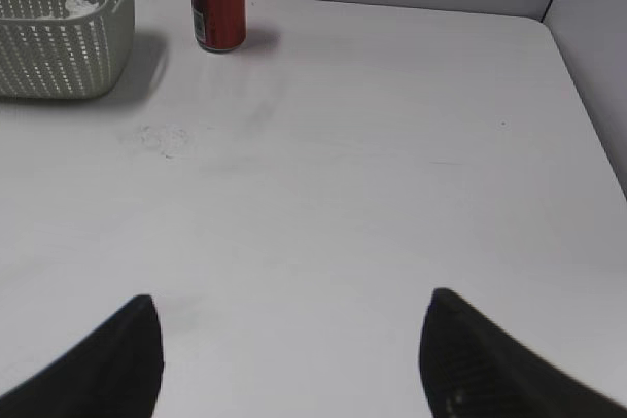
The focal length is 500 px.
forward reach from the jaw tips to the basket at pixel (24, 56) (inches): 14.0
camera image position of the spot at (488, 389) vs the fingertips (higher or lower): lower
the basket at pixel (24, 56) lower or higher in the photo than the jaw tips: higher
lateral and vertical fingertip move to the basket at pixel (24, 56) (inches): left 8.7, then up 1.1
